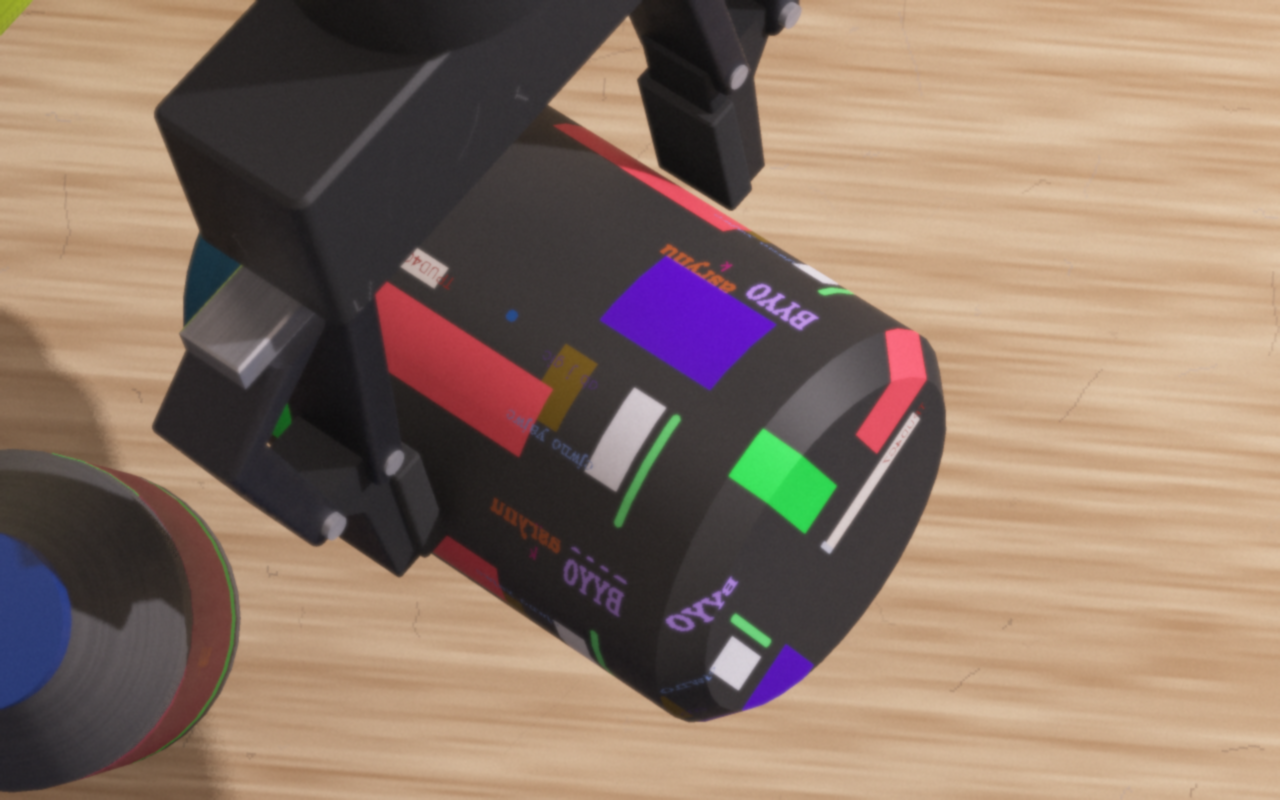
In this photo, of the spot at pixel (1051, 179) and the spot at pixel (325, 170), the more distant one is the spot at pixel (1051, 179).
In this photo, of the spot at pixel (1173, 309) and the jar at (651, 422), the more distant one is the spot at pixel (1173, 309).
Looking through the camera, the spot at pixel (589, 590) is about 89.2 cm away.
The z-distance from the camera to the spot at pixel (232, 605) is 102.1 cm.
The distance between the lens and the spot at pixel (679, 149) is 92.8 cm.
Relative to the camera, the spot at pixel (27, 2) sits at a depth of 101.0 cm.
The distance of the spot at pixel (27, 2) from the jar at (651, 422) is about 19.3 cm.
